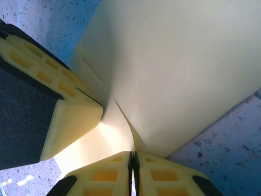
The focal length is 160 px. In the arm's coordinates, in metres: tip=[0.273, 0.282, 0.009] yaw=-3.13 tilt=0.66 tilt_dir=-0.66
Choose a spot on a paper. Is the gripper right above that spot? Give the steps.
Paper: pixel (175, 61)
Spot straight below the gripper: (135, 157)
Offset right in the picture ≈ 0.024 m
Offset up in the picture ≈ 0.054 m
Picture right, in the arm's axes = (cos(yaw), sin(yaw)) = (cos(-3.13), sin(-3.13)) = (-1.000, -0.012)
Picture up, in the arm's axes = (-sin(yaw), cos(yaw)) = (0.012, -1.000)
Move = offset right × picture right + offset up × picture up = 0.024 × (-1.000, -0.012) + 0.054 × (0.012, -1.000) = (-0.023, -0.054) m
New position = tip + move = (0.273, 0.282) + (-0.023, -0.054) = (0.250, 0.228) m
Length of the move = √((-0.023)² + (-0.054)²) = 0.059 m
Lined up (within 0.02 m)? 0.059 ≥ 0.02, so no
